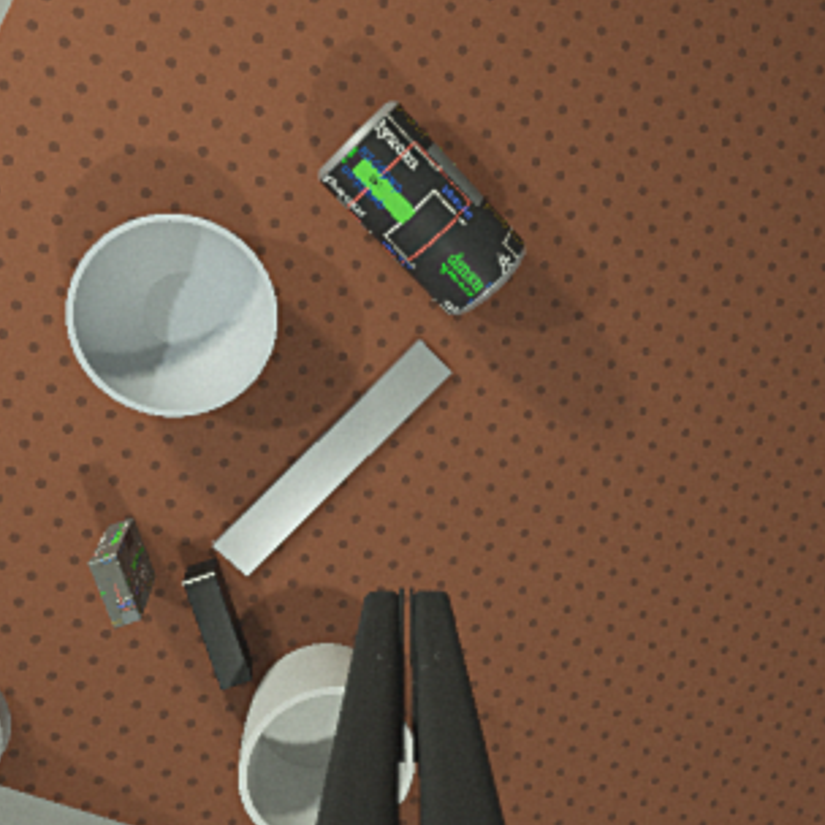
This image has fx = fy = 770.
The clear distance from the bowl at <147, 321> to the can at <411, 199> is 59 mm.
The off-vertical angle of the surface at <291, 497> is 90 deg.
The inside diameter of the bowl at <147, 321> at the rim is 109 mm.
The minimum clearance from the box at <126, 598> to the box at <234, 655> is 20 mm.
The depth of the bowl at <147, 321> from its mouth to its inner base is 46 mm.
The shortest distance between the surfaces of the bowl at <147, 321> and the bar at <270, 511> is 71 mm.
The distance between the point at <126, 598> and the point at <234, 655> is 90 mm.
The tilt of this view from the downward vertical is 16 deg.
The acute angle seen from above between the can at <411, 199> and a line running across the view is 46 deg.
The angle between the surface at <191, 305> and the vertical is 90 deg.
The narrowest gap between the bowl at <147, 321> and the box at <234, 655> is 109 mm.
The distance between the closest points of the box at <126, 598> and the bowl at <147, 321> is 81 mm.
